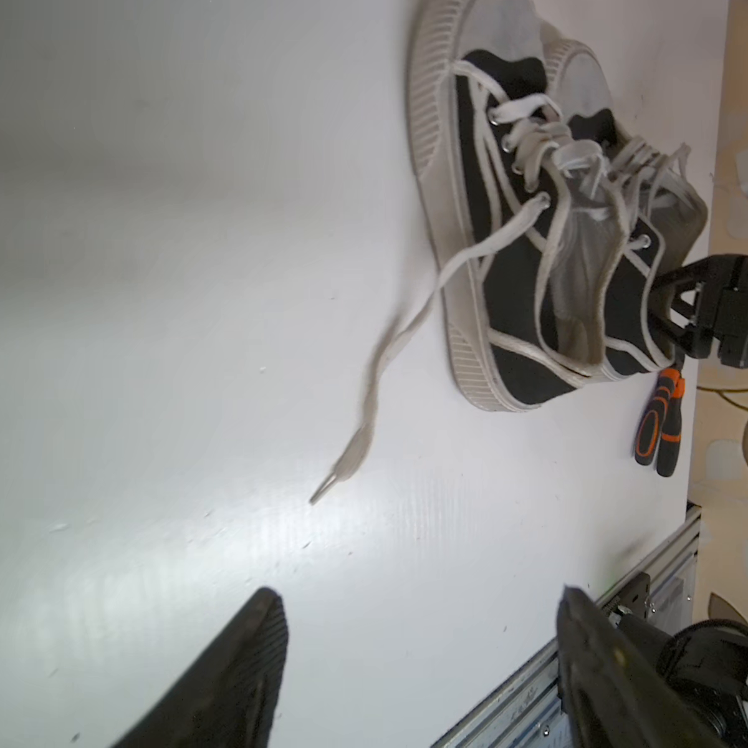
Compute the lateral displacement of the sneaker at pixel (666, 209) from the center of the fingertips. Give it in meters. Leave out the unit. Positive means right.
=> 0.179
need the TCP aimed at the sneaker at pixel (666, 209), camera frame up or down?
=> up
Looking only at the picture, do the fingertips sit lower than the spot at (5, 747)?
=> no
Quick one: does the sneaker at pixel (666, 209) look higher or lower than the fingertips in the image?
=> higher
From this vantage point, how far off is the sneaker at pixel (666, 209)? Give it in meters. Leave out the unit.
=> 0.304
